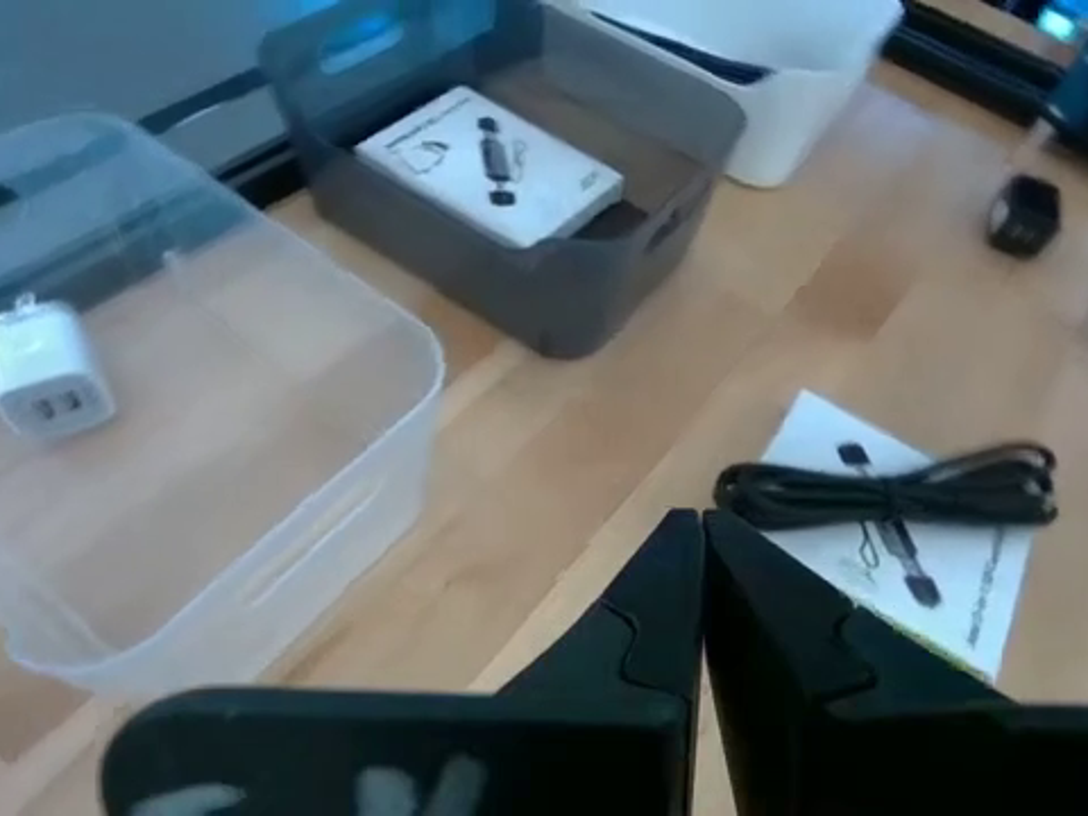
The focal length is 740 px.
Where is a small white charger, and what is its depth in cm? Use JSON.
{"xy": [51, 395], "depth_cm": 26.5}
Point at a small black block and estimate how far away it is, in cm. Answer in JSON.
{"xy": [1023, 225], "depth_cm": 43.5}
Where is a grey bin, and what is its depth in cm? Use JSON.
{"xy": [368, 57], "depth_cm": 37.5}
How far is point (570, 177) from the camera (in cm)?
39.4
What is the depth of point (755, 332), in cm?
37.8
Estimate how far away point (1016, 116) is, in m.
0.544
